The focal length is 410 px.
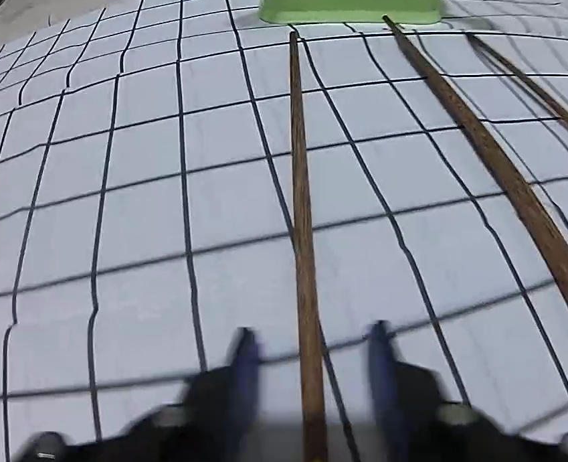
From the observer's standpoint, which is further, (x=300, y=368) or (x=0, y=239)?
(x=0, y=239)

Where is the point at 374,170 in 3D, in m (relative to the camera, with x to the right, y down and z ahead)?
(0.040, -0.027, 0.178)

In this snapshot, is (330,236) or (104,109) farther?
(104,109)

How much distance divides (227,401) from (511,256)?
0.401 feet

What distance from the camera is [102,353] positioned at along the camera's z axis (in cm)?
13.0

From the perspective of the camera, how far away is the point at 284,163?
0.18 meters

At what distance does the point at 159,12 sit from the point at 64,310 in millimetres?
277

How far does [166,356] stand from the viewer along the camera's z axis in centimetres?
12.9

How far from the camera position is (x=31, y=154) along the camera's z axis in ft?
0.66

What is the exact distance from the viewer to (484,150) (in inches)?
7.07

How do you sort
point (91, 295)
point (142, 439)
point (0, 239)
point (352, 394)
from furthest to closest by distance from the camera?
point (0, 239) > point (91, 295) > point (352, 394) > point (142, 439)

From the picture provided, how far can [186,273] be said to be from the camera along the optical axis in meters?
0.15

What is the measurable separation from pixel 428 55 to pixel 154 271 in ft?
0.69

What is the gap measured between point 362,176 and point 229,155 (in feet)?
0.20

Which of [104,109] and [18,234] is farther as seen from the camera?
[104,109]

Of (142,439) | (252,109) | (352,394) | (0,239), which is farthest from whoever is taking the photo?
(252,109)

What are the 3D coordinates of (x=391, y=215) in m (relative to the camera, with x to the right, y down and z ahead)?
(0.043, -0.006, 0.161)

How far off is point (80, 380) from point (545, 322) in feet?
0.55

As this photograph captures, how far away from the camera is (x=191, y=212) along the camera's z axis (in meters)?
0.17

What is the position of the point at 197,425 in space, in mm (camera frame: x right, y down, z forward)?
(-18, 39, 76)

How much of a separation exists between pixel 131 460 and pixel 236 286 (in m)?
0.09

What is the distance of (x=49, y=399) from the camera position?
0.12m

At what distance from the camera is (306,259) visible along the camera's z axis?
0.492 ft
